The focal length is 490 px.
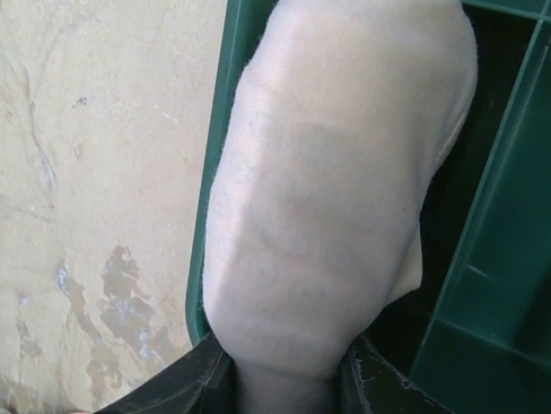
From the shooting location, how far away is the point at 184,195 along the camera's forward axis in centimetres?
24.7

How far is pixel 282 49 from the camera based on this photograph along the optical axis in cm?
9.9

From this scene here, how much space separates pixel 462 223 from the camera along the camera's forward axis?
179mm

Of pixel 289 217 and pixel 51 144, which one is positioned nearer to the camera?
pixel 289 217

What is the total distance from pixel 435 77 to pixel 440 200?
9.0cm

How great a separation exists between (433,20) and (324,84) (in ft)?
0.083

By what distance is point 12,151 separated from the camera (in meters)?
0.304

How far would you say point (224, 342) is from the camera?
0.341ft

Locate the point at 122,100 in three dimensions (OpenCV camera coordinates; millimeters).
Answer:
(-75, -53, 253)

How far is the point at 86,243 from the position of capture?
291mm

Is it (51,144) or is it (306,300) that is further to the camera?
(51,144)

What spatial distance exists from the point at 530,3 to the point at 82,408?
0.345 metres

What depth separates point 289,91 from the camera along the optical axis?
0.321 ft

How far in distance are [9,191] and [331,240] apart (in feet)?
0.910

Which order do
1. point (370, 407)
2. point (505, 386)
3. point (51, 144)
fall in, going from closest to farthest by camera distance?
point (370, 407) < point (505, 386) < point (51, 144)

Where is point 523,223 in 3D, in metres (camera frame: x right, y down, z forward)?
(0.090, 0.006, 0.168)

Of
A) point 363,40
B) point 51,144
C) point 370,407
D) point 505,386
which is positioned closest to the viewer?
point 370,407

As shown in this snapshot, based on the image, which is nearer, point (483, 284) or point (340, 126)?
point (340, 126)

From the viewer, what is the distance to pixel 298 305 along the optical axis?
102 mm

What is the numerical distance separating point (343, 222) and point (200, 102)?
146 mm

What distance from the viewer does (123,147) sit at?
0.851ft

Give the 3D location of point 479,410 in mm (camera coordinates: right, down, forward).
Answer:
(68, 68, 154)

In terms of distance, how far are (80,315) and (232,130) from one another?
0.248m
